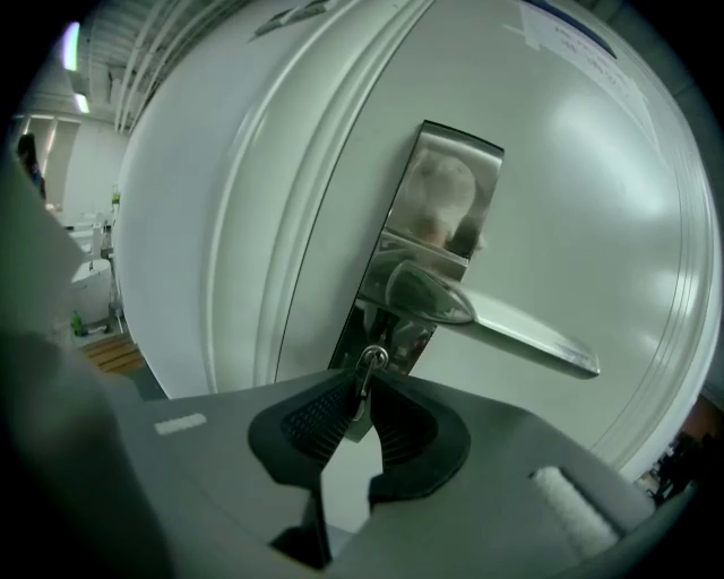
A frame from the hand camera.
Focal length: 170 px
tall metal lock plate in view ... 1
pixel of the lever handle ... 510,321
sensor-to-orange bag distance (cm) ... not in frame
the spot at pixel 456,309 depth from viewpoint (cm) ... 10.4
